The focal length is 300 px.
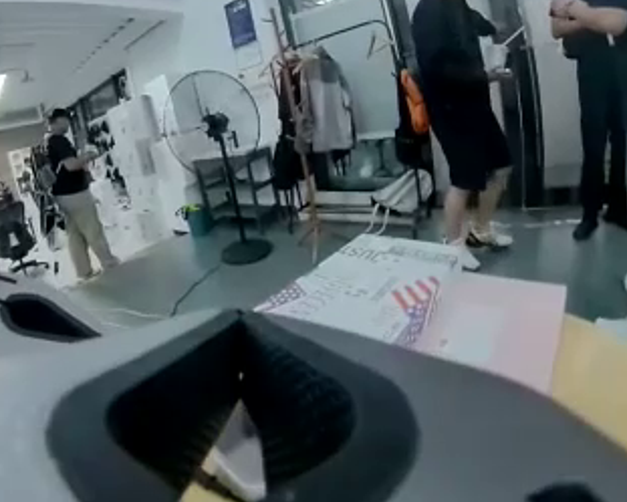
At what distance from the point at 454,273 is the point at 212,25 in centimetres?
298.0

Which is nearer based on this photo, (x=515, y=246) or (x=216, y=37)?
(x=515, y=246)

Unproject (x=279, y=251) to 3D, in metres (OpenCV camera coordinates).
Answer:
(-0.254, 0.005, 2.315)

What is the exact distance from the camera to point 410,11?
1850mm

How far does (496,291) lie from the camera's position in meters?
0.394

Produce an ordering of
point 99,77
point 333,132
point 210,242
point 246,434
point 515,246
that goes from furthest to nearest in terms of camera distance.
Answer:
point 99,77 → point 210,242 → point 333,132 → point 515,246 → point 246,434

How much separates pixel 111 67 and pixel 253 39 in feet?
9.289

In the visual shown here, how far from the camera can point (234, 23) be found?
212.1cm

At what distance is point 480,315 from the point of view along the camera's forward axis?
36.3cm

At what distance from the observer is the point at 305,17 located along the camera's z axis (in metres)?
2.168

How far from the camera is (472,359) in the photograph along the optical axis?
0.309m

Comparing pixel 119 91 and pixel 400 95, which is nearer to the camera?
pixel 400 95

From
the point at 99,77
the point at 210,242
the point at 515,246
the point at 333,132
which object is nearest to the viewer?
the point at 515,246

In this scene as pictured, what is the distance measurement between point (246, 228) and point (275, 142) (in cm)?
85.5

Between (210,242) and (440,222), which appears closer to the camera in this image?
(440,222)

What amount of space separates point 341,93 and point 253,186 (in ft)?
3.458

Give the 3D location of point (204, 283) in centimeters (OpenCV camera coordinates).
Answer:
(-74.2, 24.6, 206.5)

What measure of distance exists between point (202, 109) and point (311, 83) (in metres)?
0.837

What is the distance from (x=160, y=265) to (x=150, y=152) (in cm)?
137.9

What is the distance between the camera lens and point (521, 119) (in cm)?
194.4

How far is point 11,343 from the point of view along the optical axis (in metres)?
0.142

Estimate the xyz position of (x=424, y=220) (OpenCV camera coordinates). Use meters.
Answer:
(0.861, -0.208, 2.373)

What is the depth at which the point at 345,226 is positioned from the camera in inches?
97.97
